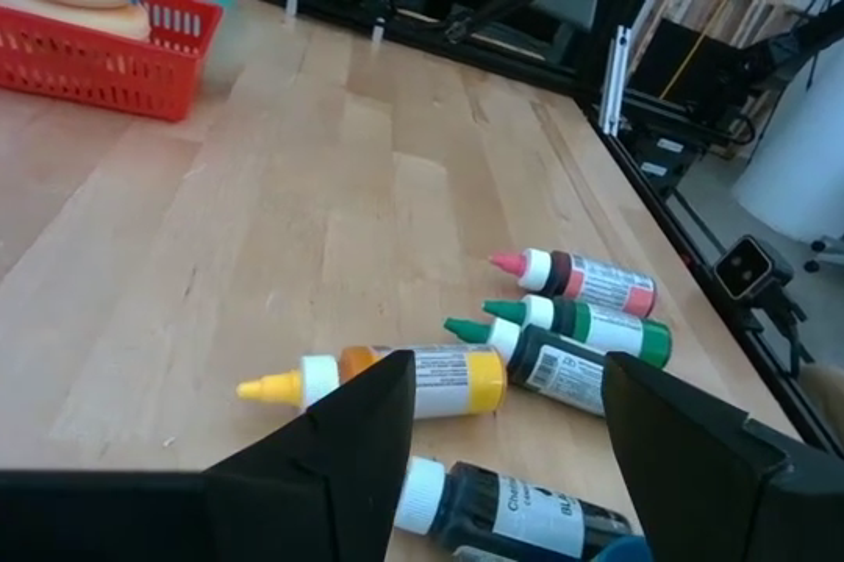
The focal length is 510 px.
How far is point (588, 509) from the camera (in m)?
0.218
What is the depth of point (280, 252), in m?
0.308
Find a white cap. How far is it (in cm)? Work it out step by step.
Position in the image: (422, 489)
Opposite edges: (412, 530), (430, 459)
Apparent span = √((430 - 412)² + (530 - 459)²) = 73 px
True span ≈ 2.8 cm
Depth = focal length × true span / apparent span = 510 × 2.8 / 73 = 19.6 cm
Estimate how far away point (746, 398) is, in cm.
36.1
